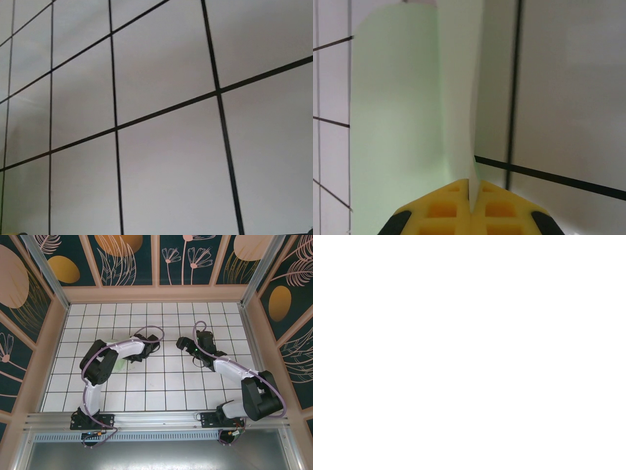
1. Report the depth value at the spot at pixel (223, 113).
196 mm
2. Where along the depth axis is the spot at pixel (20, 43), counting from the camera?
410 mm
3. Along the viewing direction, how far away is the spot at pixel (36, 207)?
301 mm
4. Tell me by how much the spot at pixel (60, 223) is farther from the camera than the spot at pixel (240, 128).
86 mm
